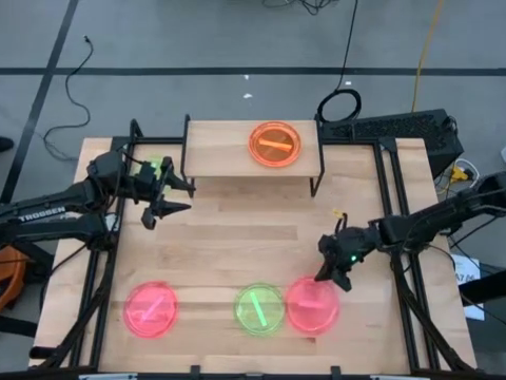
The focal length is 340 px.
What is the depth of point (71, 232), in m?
0.876
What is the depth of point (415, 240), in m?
0.889
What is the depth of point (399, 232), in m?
0.800
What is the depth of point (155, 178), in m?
0.800
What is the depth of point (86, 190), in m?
0.782
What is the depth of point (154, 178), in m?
0.800
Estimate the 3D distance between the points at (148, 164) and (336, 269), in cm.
52.0
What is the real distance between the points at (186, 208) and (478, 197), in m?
0.637
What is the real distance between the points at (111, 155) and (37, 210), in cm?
20.2
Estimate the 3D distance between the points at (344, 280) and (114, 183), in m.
0.585
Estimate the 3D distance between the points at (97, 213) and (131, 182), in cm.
22.0
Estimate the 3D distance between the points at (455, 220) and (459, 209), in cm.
10.5
